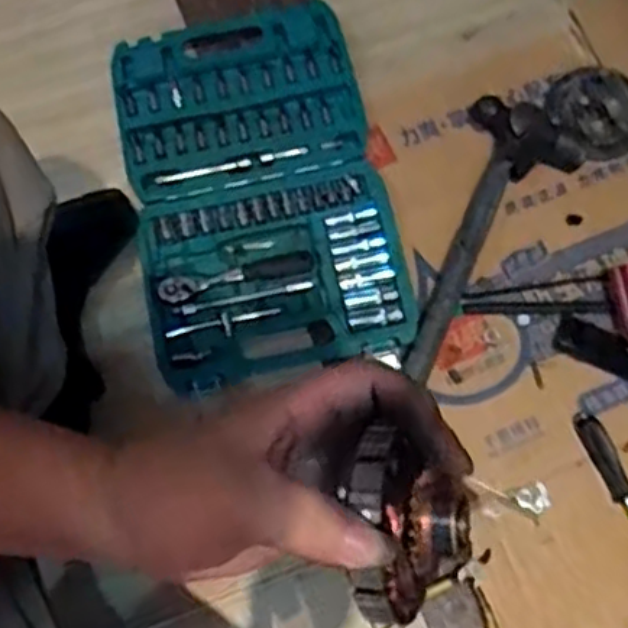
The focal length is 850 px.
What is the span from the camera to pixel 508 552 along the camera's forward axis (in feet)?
2.568

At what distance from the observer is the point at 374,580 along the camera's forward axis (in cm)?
31.7

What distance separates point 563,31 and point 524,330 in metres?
0.371

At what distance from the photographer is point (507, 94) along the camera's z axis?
958 mm

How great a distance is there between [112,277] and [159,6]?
13.41 inches

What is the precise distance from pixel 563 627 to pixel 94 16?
812 mm

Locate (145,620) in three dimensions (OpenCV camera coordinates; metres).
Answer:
(-0.149, 0.271, 0.753)

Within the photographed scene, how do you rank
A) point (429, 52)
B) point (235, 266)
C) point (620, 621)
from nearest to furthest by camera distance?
point (620, 621), point (235, 266), point (429, 52)

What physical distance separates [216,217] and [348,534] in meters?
0.605

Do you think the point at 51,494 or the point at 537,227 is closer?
the point at 51,494

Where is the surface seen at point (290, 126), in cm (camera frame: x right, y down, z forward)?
(-2.6, -19.9, 90.4)

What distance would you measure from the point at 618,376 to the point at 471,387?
0.141 m

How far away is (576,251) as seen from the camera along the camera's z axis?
894 mm

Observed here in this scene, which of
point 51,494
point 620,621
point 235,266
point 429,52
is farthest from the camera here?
point 429,52

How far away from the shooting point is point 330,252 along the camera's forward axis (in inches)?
33.59

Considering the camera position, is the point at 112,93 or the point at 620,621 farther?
the point at 112,93

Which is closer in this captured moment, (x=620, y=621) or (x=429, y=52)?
(x=620, y=621)

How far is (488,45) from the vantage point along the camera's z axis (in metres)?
0.986

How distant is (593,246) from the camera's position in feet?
2.934

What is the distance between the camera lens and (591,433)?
81.9 centimetres

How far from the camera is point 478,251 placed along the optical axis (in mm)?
875

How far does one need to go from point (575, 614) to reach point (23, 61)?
0.791 meters

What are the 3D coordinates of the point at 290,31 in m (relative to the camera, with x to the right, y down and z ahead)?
(-0.027, -0.319, 0.958)
